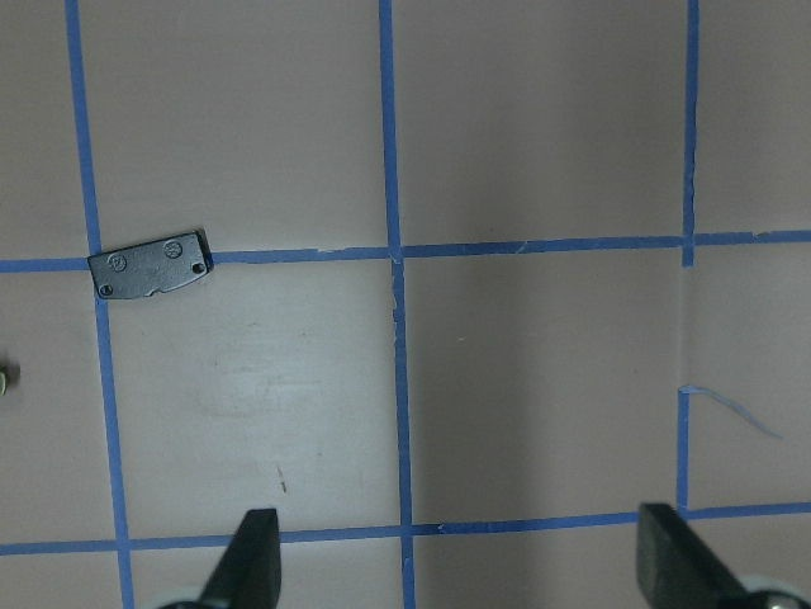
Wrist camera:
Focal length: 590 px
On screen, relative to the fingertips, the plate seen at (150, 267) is higher.
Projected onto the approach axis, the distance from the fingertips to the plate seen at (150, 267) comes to 31.0 cm.
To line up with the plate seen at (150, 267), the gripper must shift left.
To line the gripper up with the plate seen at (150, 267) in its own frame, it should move 21.9 cm to the left and 5.4 cm up.
